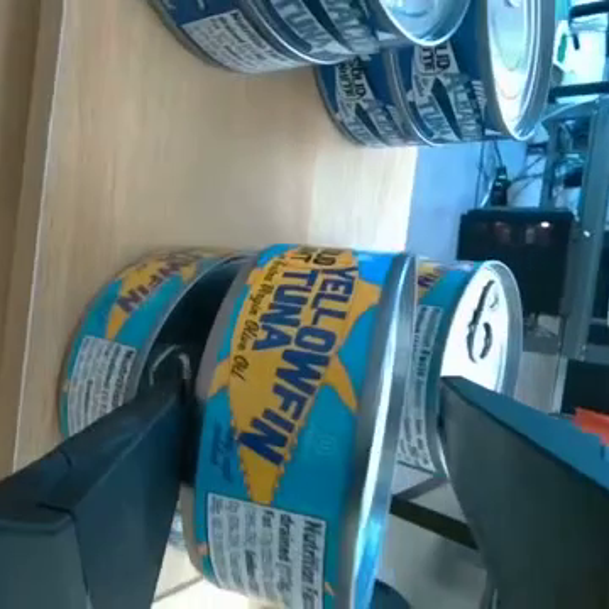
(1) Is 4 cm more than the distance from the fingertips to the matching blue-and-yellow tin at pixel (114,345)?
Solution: nope
